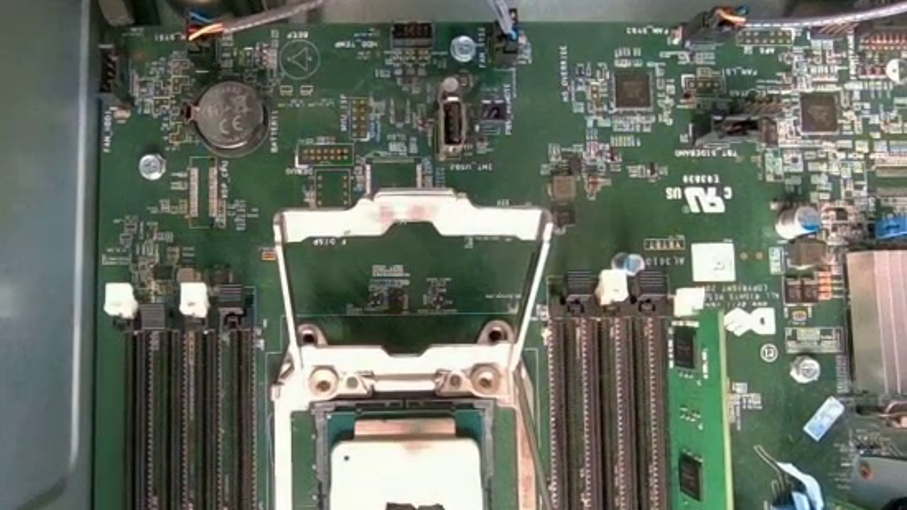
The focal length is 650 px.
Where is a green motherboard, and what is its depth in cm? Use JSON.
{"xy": [715, 173], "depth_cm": 19.8}
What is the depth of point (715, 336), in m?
0.164
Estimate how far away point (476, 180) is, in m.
0.197
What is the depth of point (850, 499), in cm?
17.3
